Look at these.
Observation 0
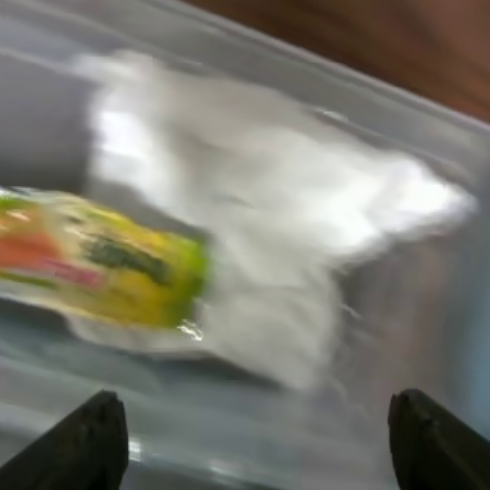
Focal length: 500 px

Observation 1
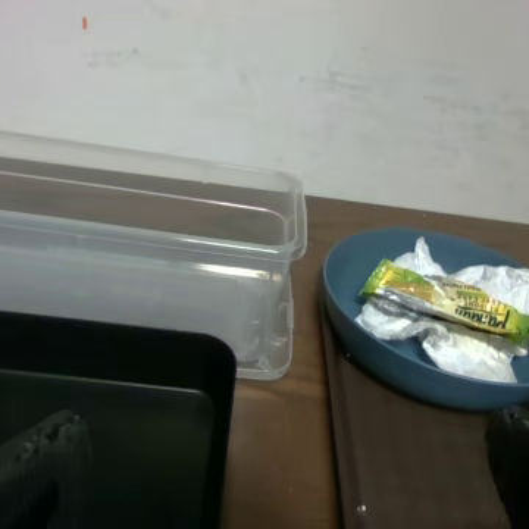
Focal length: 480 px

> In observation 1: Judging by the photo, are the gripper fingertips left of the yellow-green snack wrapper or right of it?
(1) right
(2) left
2
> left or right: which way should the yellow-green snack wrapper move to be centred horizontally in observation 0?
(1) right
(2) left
1
